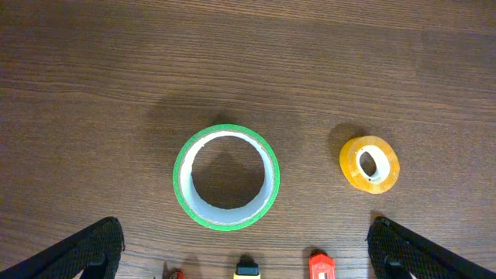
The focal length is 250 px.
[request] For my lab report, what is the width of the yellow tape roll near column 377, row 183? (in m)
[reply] 0.053m
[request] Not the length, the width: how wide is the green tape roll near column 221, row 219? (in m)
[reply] 0.088m
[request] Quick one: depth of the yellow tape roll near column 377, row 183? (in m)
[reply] 0.250m
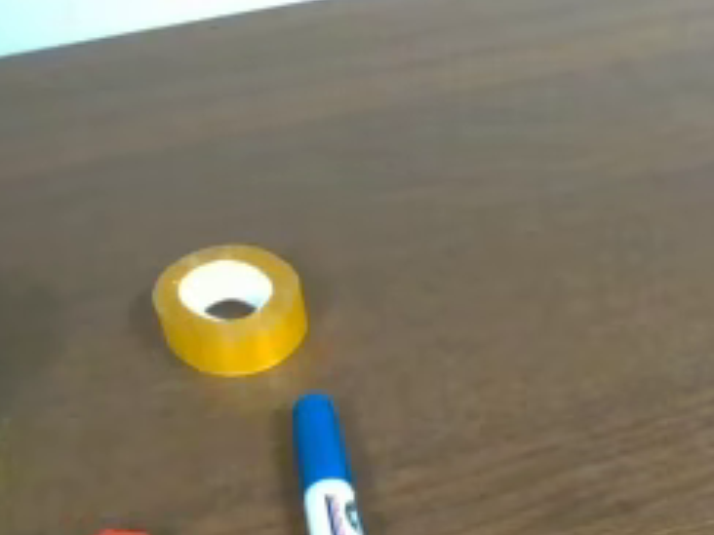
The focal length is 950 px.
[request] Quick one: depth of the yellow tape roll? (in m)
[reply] 0.365m
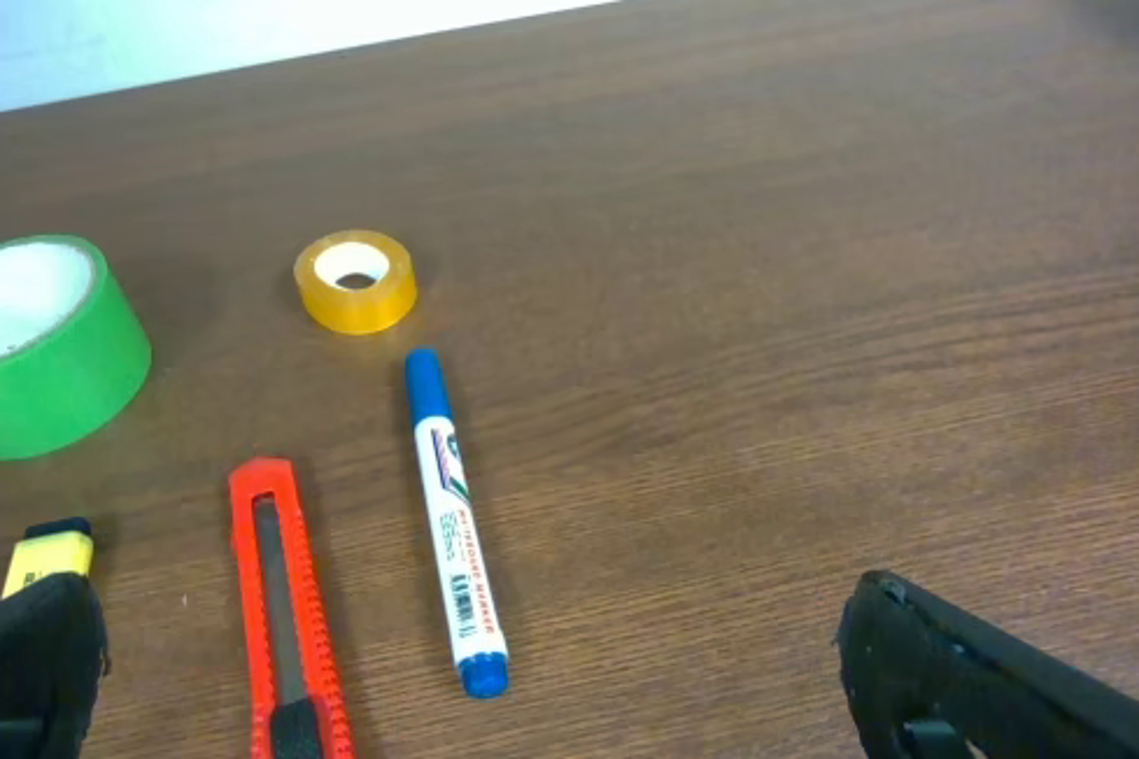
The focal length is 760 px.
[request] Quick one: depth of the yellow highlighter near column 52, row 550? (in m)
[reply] 0.258m
